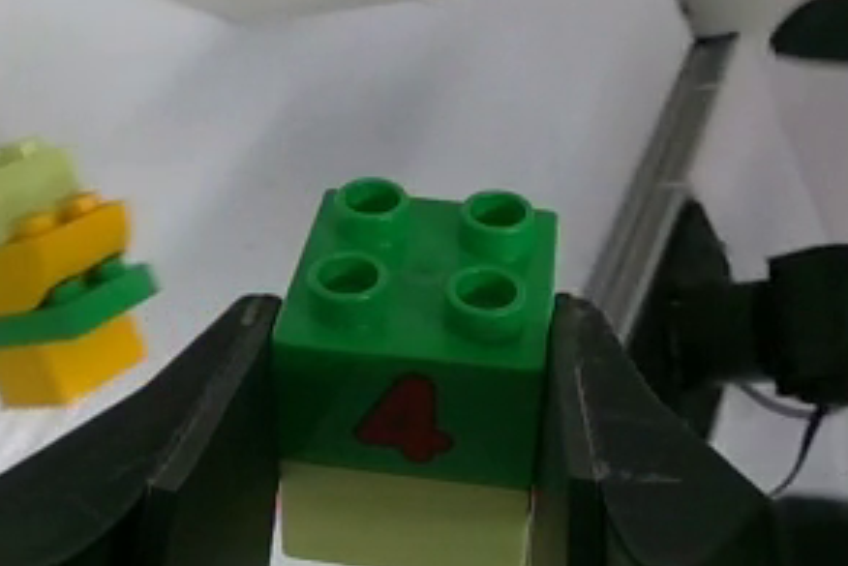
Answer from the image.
The true width of the green brick near (x=410, y=338) is 3 cm.
The segment joining the green brick near (x=410, y=338) and the yellow oval brick near (x=4, y=280) has a length of 21 cm.
